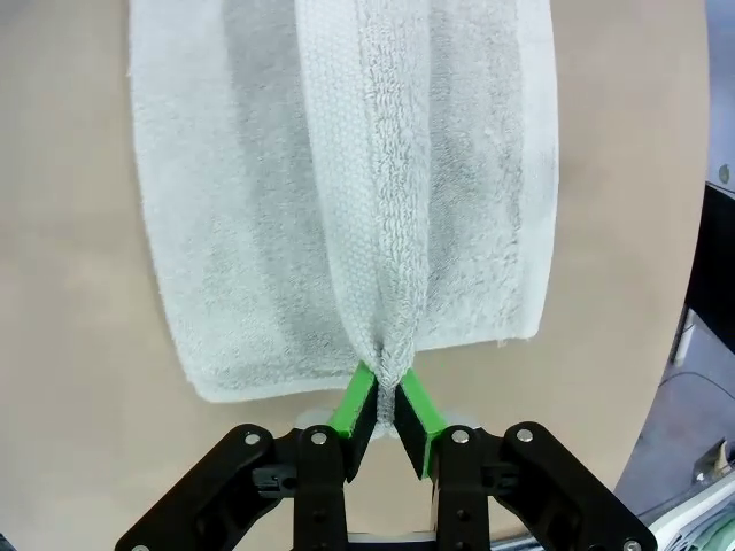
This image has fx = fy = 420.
Q: Out of the surface at <324, 146> and the surface at <196, 279>, which one is the farther away?
A: surface at <196, 279>
Q: Camera distance of the surface at <488, 255>? Answer in cm. Number only.
A: 18.6
Q: If I'm looking through this camera, how far away is the surface at <667, 332>? Answer in cm. Number only.
A: 22.6
Q: What's the range from the camera to the surface at <263, 444>? Answer in cm. Number only.
A: 10.0
Q: What's the distance from my viewpoint to the surface at <533, 227>? Answer in cm. Number only.
A: 18.4
Q: What's the distance from my viewpoint to the surface at <72, 455>? Answer in cm. Number only.
A: 20.1
